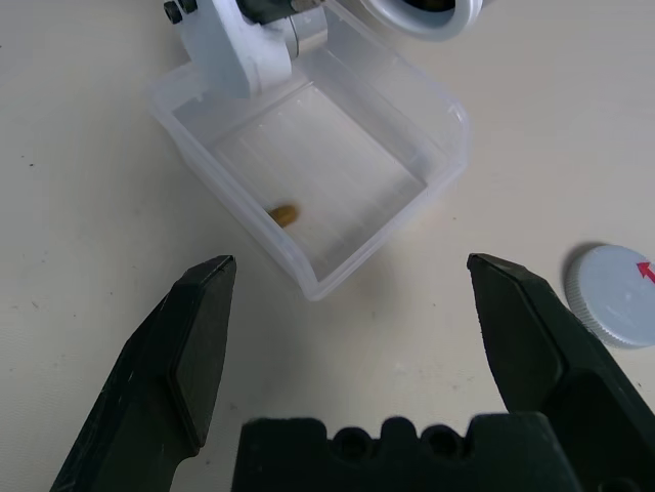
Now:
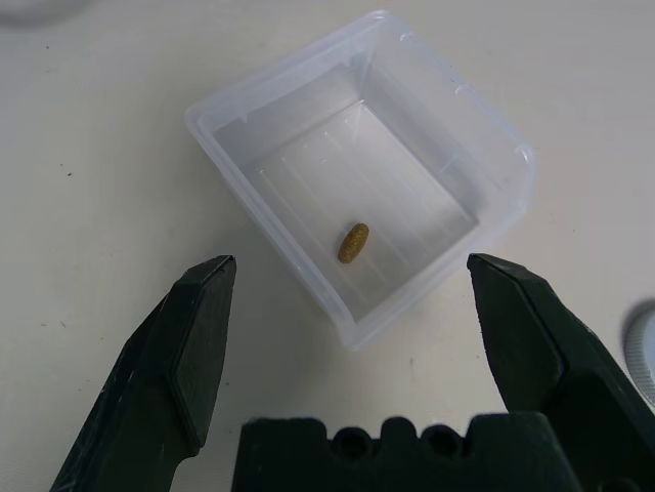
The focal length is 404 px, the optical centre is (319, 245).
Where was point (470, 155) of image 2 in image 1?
[413, 124]
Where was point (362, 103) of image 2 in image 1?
[312, 84]
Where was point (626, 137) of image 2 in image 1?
[552, 103]
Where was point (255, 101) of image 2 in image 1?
[210, 85]
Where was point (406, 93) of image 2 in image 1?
[352, 72]
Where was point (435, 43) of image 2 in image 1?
[376, 28]
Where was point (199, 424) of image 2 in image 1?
on the gripper
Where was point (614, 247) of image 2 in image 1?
[547, 198]
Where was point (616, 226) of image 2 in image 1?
[548, 179]
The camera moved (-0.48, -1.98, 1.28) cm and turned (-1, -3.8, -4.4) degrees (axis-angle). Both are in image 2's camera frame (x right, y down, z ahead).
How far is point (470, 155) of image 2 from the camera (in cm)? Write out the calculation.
In image 1: (413, 124)
Lens distortion: small
Corrected for the turn = (413, 124) rotated by (1, 3.8, 4.4) degrees = (452, 123)
Disparity in y = 123 − 155 = -32 px
Pixels from centre = 123 − 245 = -122 px
Depth = (focal length × move down − pixels from centre × move ahead) / disparity = (404 × (-1.98) − (-122) × 1.28) / (-32) = (-799.92 − (-156.16)) / (-32) = -643.76 / (-32) = 20.1 cm
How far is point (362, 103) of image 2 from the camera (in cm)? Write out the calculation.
In image 1: (312, 84)
Lens distortion: small
Corrected for the turn = (312, 84) rotated by (1, 3.8, 4.4) degrees = (352, 76)
Disparity in y = 76 − 103 = -27 px
Pixels from centre = 76 − 245 = -169 px
Depth = (focal length × move down − pixels from centre × move ahead) / disparity = (404 × (-1.98) − (-169) × 1.28) / (-27) = (-799.92 − (-216.32)) / (-27) = -583.6 / (-27) = 21.6 cm
